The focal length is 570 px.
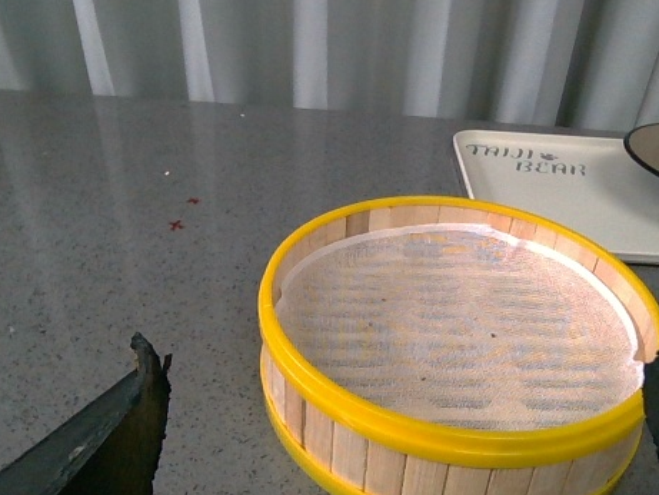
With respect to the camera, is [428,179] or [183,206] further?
[428,179]

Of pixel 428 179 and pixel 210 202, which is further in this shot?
pixel 428 179

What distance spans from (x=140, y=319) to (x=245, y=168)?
254 mm

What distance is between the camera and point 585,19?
703 mm

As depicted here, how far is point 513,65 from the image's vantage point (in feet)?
2.395

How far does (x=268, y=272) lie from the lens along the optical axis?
325mm

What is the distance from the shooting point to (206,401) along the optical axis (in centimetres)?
32.4

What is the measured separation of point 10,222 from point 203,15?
36.1 cm

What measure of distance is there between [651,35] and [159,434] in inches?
30.13

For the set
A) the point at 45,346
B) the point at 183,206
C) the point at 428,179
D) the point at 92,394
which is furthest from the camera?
the point at 428,179

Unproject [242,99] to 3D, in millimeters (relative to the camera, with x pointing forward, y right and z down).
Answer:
(790, -119, -202)

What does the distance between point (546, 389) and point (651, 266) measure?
0.227 meters

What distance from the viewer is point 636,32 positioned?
0.673m

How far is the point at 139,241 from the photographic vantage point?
46.9 cm

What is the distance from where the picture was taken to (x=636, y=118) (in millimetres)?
737

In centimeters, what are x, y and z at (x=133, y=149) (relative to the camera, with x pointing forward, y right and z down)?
(63.7, -21.5, -10.8)

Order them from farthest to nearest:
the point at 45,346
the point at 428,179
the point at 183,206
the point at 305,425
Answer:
the point at 428,179
the point at 183,206
the point at 45,346
the point at 305,425

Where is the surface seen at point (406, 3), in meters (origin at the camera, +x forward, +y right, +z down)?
(0.709, 0.096, -0.302)

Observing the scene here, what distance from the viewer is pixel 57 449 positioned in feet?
0.243

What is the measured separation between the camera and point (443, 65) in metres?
0.722

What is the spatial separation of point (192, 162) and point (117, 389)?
54.5 cm

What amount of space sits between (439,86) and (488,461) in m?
0.599

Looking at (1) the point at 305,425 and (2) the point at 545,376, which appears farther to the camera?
(2) the point at 545,376
